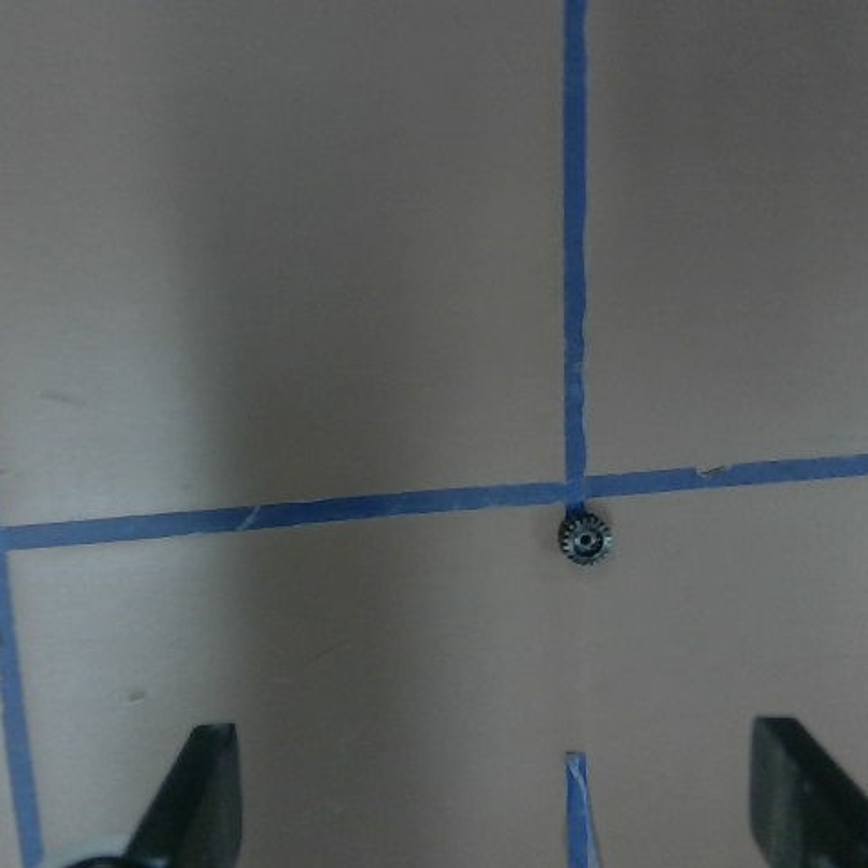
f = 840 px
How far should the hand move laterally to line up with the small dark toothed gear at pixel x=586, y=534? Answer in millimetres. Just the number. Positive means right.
+57
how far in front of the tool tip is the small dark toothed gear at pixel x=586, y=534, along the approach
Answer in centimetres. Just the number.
20.6
